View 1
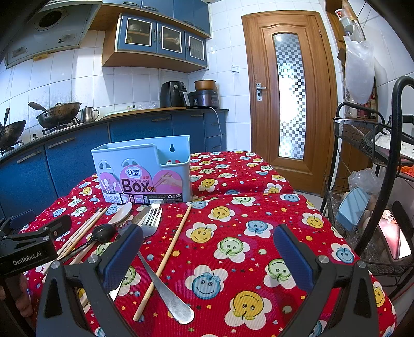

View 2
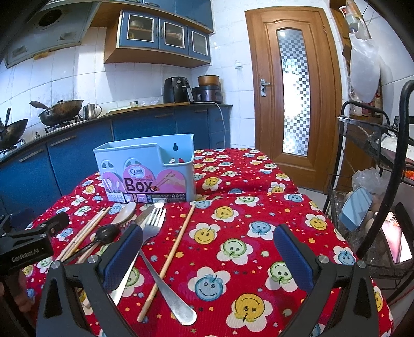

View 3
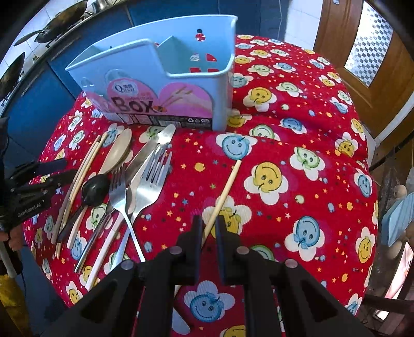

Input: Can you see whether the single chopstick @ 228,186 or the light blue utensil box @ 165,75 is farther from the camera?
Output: single chopstick
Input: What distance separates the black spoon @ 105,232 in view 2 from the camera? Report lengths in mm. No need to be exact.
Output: 179
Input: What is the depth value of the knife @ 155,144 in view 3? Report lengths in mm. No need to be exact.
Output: 153
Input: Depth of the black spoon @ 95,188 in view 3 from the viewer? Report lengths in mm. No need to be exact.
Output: 137
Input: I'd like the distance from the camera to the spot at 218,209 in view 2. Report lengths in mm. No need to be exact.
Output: 240
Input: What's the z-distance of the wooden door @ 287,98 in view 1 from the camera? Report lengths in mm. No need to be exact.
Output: 1182
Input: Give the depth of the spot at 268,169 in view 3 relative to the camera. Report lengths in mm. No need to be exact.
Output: 135
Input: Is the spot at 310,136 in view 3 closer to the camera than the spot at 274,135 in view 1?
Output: Yes.
